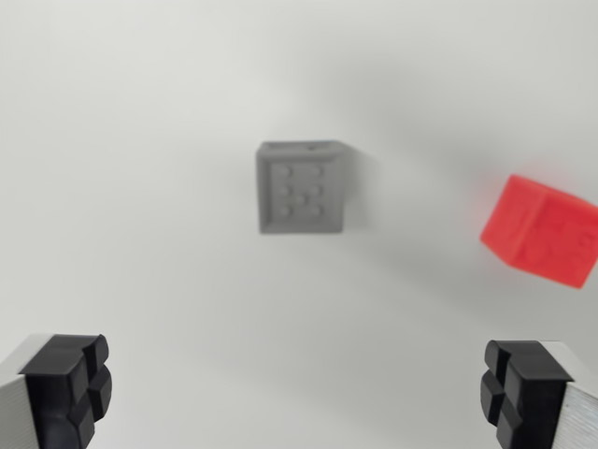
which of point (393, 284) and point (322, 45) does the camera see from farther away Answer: point (393, 284)
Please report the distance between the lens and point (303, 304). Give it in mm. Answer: ~378 mm
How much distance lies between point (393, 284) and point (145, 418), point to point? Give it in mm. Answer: ~242 mm
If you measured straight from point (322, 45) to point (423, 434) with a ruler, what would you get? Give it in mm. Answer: ~329 mm
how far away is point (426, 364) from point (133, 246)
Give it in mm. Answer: ~254 mm
